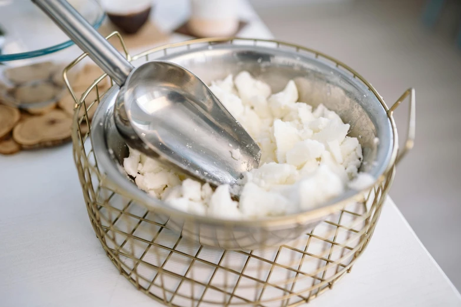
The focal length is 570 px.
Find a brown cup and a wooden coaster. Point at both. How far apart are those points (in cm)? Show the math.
Brown cup: pixel (130, 20), depth ≈ 75.4 cm
Wooden coaster: pixel (188, 32), depth ≈ 79.3 cm
Difference across the image ≈ 7.4 cm
Depth difference = 79.3 - 75.4 = 3.9 cm
Straight-line distance = sqrt(difference across the image^2 + depth difference^2) = sqrt(7.4^2 + 3.9^2) = 8.4 cm
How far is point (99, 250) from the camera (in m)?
0.516
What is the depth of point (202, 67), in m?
0.594
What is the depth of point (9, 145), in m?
0.605
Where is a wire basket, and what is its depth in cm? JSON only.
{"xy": [212, 265], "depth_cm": 48.6}
